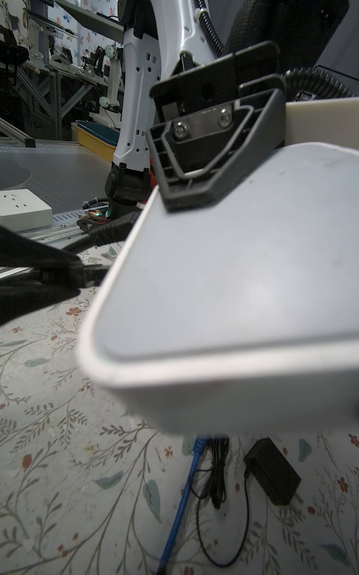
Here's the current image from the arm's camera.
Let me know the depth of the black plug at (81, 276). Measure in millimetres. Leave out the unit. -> 86
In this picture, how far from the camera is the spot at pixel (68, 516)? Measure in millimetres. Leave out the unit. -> 181
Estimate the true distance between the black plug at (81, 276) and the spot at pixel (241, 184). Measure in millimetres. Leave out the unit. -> 69
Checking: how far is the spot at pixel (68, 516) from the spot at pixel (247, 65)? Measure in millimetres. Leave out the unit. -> 352
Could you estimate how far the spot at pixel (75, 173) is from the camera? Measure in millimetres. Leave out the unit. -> 654
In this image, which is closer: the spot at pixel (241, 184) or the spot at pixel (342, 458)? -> spot at pixel (241, 184)
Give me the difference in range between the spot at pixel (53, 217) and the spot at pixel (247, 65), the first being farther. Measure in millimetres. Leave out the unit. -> 363
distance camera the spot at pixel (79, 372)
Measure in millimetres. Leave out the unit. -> 263
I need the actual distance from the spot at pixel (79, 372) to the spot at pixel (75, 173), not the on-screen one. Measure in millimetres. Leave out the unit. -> 635
